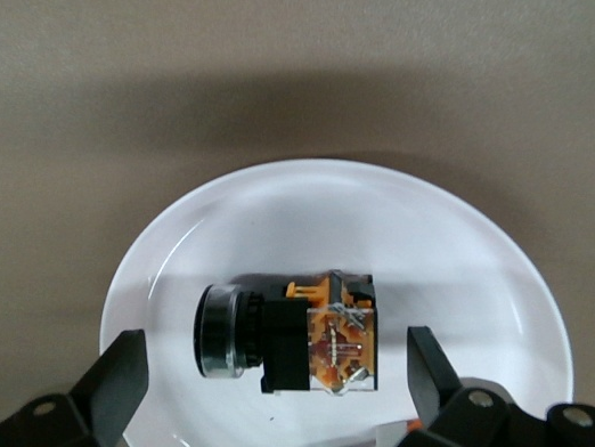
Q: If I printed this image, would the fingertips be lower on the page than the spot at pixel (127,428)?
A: no
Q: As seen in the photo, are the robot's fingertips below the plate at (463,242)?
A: yes
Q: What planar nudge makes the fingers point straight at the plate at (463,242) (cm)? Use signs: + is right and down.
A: 7.0, -3.4
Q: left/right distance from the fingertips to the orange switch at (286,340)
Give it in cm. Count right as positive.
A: 0.4
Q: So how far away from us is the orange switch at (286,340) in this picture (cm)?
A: 15.8
